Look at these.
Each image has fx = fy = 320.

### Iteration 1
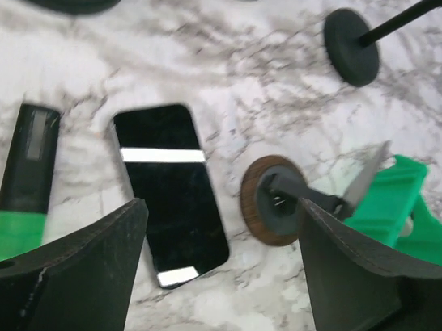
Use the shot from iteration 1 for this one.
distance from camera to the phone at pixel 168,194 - 10.2 inches

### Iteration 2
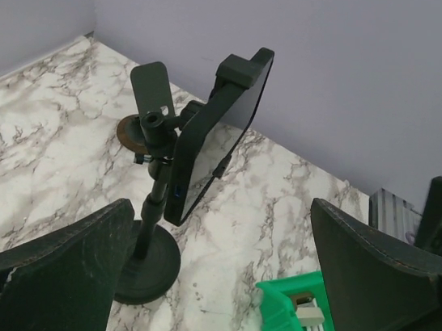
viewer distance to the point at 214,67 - 26.6 inches
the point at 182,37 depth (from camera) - 25.9 inches

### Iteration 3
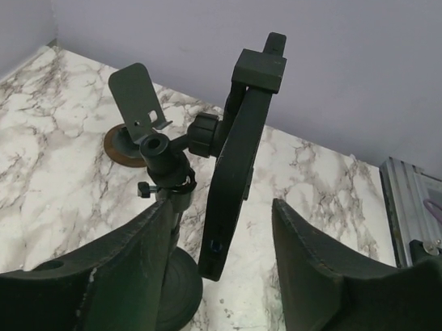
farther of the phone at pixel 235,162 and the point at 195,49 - The point at 195,49
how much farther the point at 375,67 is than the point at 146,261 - 17.8 inches
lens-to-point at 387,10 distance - 19.1 inches
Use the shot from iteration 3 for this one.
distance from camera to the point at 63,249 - 15.2 inches
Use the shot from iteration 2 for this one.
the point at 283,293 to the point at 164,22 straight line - 21.9 inches

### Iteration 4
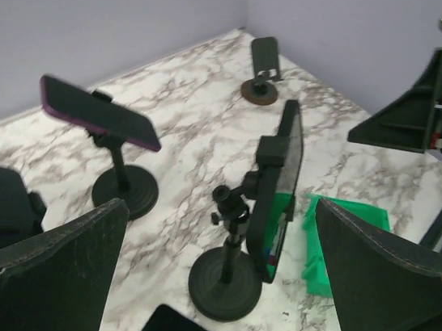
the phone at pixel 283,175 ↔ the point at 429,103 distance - 7.2 inches
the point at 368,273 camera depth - 3.6 inches
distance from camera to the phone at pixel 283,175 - 9.3 inches

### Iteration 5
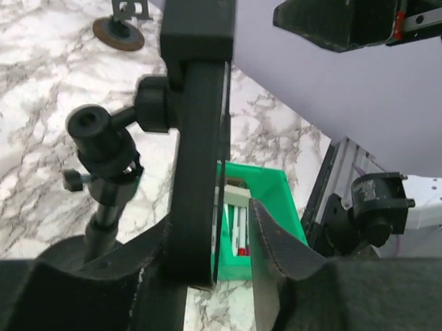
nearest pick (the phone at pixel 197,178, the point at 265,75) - The phone at pixel 197,178

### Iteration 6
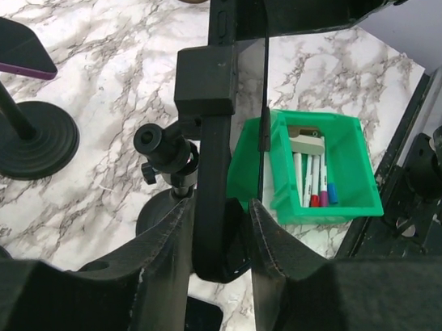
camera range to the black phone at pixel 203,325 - 14.3 inches
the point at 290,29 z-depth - 8.0 inches
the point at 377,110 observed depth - 21.8 inches
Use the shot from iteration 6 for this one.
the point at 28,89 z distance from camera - 18.2 inches
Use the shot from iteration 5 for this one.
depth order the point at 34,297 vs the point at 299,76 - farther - The point at 299,76
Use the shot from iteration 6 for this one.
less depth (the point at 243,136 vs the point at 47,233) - The point at 243,136
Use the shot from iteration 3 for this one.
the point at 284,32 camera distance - 21.5 inches
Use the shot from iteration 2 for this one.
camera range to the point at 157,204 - 12.3 inches
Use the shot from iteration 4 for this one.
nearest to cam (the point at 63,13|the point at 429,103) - The point at 429,103
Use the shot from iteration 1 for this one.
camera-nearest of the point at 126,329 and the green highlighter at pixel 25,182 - The green highlighter at pixel 25,182
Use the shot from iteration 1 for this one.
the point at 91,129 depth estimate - 9.6 inches
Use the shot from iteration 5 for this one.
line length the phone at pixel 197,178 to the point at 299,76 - 27.0 inches
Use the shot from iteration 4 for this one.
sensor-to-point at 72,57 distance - 26.3 inches
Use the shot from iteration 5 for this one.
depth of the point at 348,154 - 28.2 inches
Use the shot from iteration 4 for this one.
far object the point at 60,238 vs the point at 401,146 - The point at 401,146
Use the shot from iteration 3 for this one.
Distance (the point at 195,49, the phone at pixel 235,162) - 21.4 inches
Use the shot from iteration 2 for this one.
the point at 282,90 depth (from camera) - 25.7 inches
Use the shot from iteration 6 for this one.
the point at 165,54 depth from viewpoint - 20.8 inches
